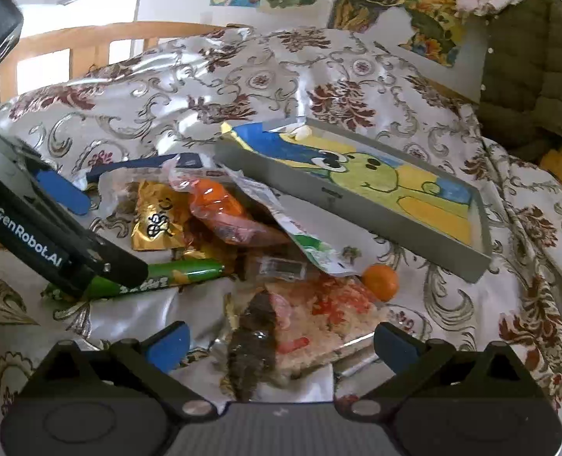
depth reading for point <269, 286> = 0.20 metres.
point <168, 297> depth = 0.19 metres.
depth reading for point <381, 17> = 0.87 metres.
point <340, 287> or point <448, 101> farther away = Point <448, 101>.
